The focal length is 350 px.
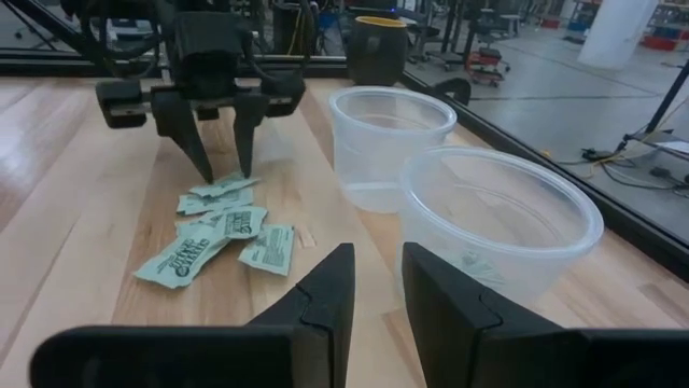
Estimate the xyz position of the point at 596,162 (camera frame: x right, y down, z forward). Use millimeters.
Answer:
(1858, -250, 2590)

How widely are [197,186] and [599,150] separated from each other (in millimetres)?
3181

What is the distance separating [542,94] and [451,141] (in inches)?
148.72

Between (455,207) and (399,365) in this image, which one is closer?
(399,365)

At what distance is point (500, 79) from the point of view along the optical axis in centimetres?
385.2

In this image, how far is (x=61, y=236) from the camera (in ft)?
0.841

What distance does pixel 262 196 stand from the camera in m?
0.325

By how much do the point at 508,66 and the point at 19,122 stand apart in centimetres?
455.9

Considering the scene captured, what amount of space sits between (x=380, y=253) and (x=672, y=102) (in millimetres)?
3520

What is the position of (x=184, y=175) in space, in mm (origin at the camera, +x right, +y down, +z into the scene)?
(-156, -20, 342)

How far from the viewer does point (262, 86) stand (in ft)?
1.152

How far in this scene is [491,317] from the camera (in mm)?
63

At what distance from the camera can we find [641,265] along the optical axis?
0.958 feet

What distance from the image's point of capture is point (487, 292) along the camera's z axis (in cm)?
7.4

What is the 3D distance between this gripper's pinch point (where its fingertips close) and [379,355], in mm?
119

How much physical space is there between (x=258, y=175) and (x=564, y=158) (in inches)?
108.77

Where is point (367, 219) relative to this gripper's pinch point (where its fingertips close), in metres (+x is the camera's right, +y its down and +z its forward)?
(0.009, 0.002, 0.201)

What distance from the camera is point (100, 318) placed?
0.669 feet

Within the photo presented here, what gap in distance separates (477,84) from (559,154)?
142.9cm

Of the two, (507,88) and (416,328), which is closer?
(416,328)

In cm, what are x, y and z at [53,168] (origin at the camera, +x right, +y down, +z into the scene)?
(-27.5, -2.6, 32.9)

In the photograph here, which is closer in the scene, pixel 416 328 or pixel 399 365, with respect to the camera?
pixel 416 328

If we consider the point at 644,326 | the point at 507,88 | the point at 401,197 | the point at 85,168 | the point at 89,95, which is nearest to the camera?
the point at 401,197

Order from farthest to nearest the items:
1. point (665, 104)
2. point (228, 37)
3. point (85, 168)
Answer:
point (665, 104), point (85, 168), point (228, 37)

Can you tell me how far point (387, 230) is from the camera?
301mm

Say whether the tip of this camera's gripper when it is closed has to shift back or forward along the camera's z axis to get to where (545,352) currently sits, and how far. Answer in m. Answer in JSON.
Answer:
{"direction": "back", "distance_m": 0.066}

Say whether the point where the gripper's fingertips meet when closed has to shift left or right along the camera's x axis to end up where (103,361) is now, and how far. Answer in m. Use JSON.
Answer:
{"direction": "left", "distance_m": 0.036}
